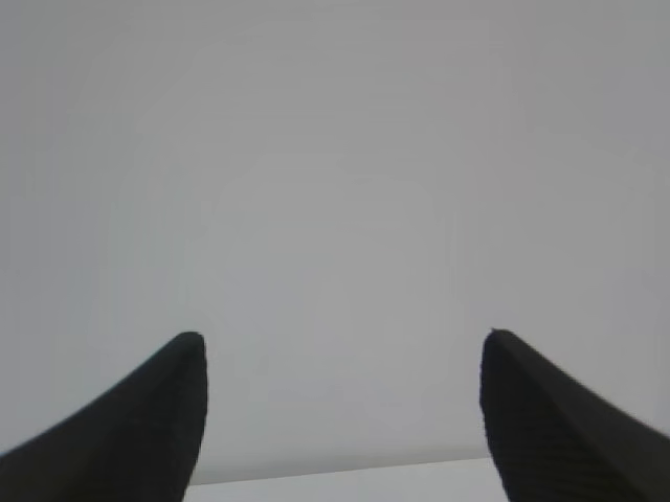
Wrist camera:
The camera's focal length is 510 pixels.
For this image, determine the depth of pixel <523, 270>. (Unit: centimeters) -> 39.8 cm
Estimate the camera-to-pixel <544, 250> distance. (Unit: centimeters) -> 39.6 cm
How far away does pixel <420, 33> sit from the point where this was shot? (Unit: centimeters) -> 34.1 cm
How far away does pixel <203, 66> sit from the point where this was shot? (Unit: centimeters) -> 34.3 cm
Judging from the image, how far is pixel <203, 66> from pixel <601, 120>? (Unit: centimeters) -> 28.4 cm
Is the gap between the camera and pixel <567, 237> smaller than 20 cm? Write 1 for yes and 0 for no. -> 0
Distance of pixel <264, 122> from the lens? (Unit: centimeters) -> 35.4 cm
